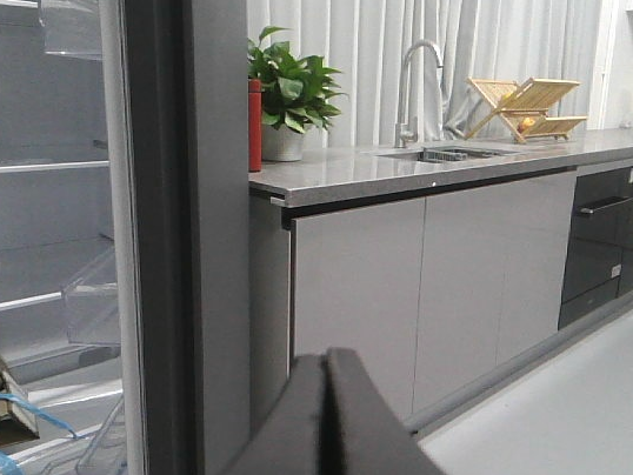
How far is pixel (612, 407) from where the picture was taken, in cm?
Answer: That's 209.1 cm.
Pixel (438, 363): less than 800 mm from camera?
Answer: no
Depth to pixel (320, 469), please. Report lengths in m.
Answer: Looks like 0.085 m.
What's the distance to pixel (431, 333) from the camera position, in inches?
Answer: I'd estimate 61.1 in.
